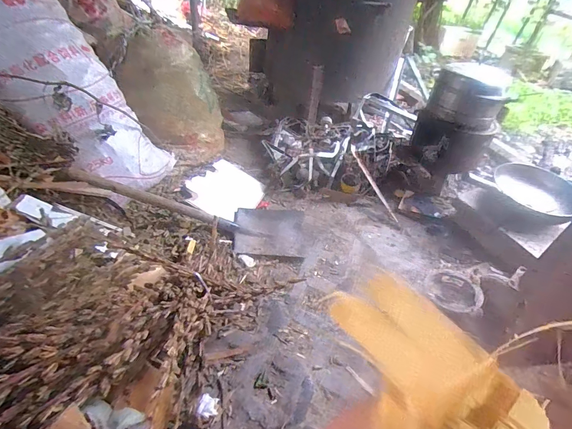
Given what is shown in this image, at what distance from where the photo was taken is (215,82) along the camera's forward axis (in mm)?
2376

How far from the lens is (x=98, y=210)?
3.579ft

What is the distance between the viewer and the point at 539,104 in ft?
7.253

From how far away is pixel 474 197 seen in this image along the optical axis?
4.308ft

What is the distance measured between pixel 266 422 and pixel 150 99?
4.109ft

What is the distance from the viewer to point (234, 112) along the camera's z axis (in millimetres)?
2026

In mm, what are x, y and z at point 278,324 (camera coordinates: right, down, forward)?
(-24, 330, 1014)

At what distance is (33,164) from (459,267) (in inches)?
55.95

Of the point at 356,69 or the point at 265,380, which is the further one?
the point at 356,69

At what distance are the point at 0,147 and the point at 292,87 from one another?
1.412 m

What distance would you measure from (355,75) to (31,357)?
1.757m

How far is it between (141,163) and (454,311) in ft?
3.682

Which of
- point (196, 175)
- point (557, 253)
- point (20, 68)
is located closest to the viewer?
point (557, 253)

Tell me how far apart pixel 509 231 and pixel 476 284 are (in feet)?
1.035

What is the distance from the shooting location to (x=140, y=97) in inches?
54.71

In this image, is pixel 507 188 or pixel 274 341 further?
pixel 507 188

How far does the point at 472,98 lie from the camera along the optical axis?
4.369ft

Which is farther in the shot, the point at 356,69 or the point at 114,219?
the point at 356,69

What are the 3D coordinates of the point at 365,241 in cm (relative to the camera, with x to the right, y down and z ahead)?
(31.5, 10.6, 134.0)

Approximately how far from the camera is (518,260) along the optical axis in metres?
1.176

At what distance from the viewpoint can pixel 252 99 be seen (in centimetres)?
233.4

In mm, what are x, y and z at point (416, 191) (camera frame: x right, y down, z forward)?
(626, -112, 1635)

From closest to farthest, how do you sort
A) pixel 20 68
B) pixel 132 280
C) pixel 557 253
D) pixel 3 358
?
1. pixel 3 358
2. pixel 132 280
3. pixel 557 253
4. pixel 20 68
